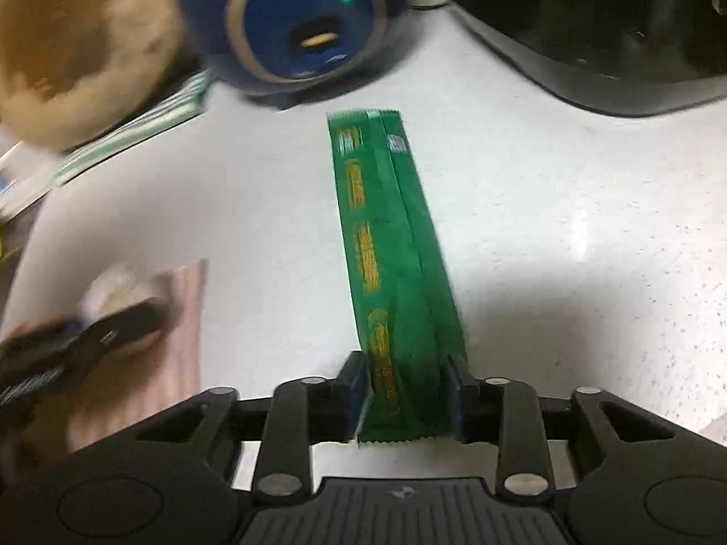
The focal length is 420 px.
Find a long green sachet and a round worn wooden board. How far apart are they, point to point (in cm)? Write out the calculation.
Long green sachet: pixel (386, 188), depth ≈ 21.2 cm
Round worn wooden board: pixel (81, 29), depth ≈ 32.3 cm
Difference across the image ≈ 44.0 cm
Depth difference = 32.3 − 21.2 = 11.1 cm
Total distance = √(difference across the image² + depth difference²) = √(44.0² + 11.1²) = 45.4 cm
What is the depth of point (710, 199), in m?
0.209
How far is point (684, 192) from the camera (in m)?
0.216
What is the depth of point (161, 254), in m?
0.257
